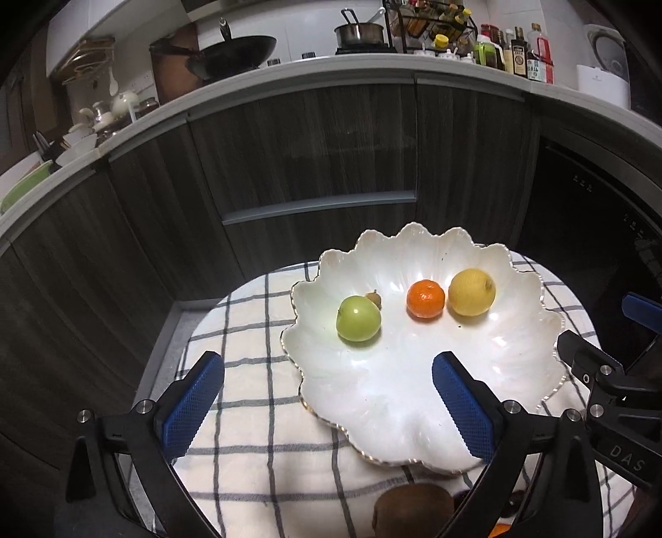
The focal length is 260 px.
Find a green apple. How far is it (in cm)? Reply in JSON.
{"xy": [358, 318], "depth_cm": 25.1}
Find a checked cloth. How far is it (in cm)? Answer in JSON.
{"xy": [257, 414], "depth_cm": 23.1}
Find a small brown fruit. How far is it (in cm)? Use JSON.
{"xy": [373, 298], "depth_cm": 28.4}
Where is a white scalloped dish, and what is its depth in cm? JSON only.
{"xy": [413, 392], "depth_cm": 22.5}
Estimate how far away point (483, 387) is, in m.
0.074
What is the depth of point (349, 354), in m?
0.264
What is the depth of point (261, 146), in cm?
58.0
